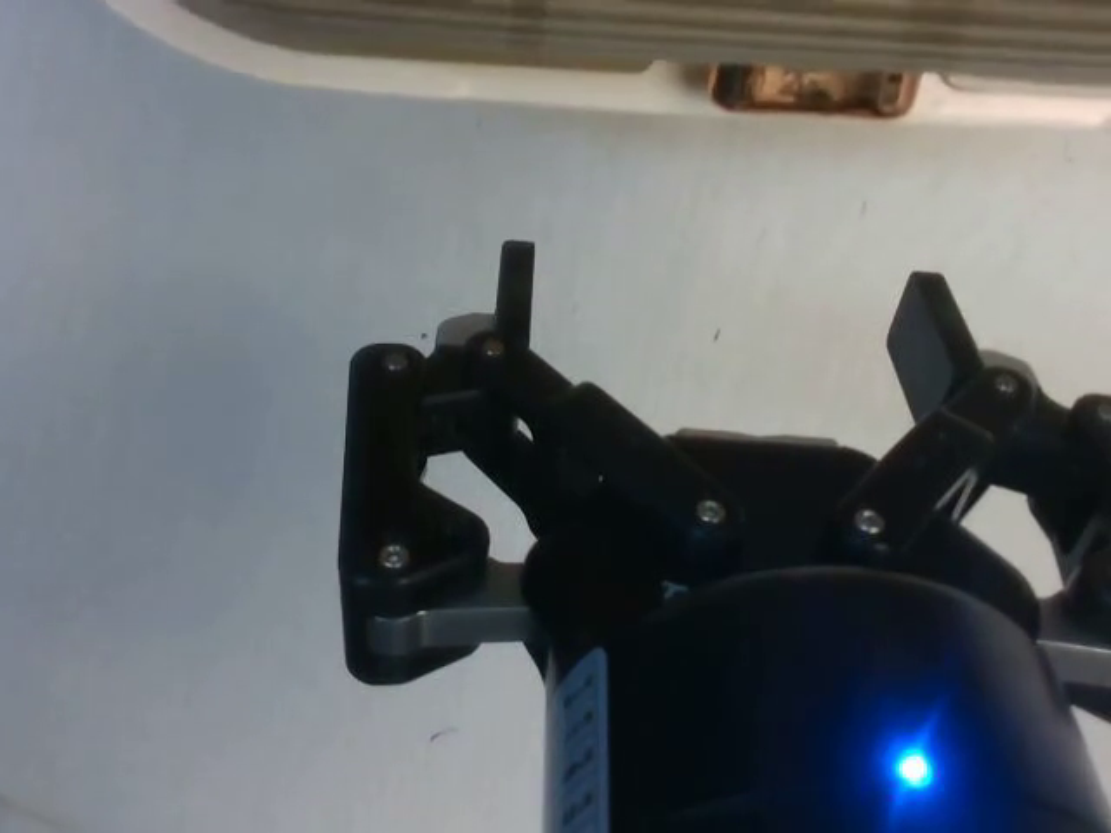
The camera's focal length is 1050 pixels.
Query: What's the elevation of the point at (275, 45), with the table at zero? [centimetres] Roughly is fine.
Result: 14
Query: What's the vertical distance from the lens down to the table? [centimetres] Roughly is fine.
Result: 39
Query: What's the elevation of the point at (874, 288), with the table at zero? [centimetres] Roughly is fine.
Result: 0
